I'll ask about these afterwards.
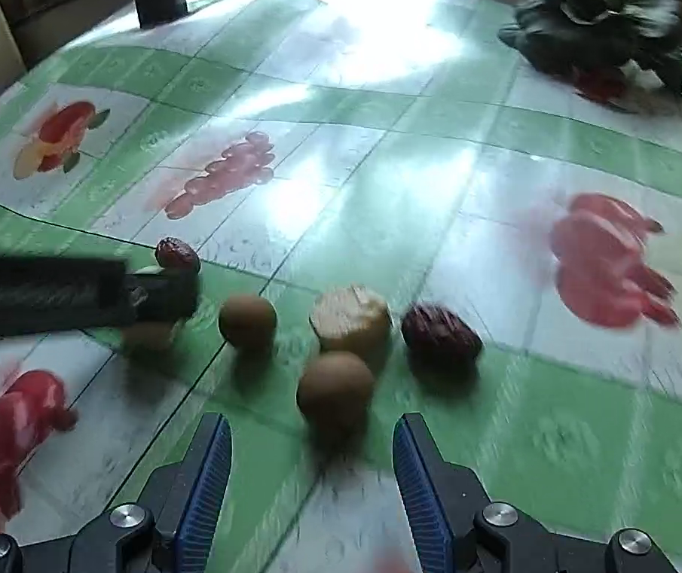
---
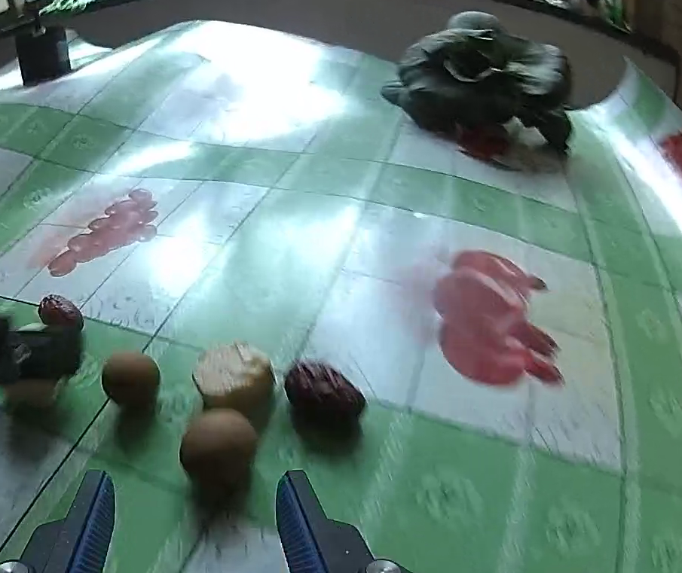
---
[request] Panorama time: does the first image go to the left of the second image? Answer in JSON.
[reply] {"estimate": "yes"}
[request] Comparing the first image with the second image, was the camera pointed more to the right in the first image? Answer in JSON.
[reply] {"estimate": "no"}
